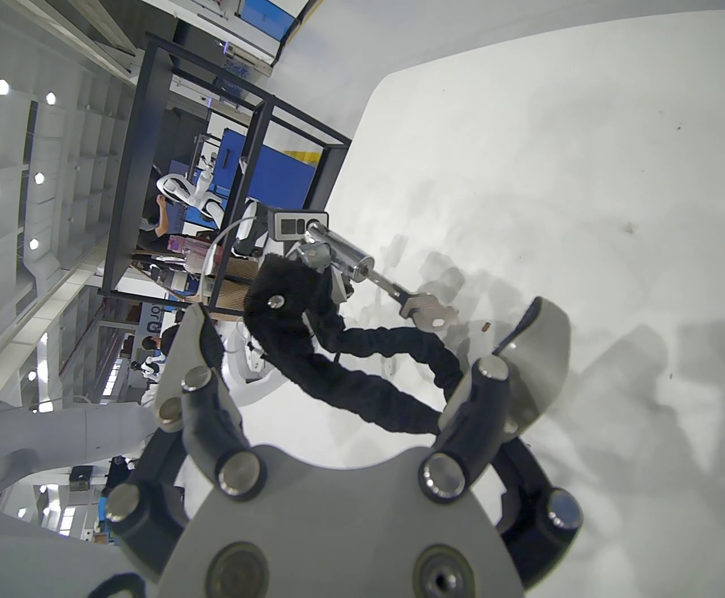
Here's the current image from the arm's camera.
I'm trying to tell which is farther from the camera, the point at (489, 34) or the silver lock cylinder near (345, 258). The point at (489, 34)
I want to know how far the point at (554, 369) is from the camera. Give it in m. Approx. 0.071 m
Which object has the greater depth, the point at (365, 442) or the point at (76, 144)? The point at (76, 144)
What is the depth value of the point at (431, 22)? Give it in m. Approx. 1.678 m
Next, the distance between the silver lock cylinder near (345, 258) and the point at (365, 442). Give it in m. Approx. 0.299 m
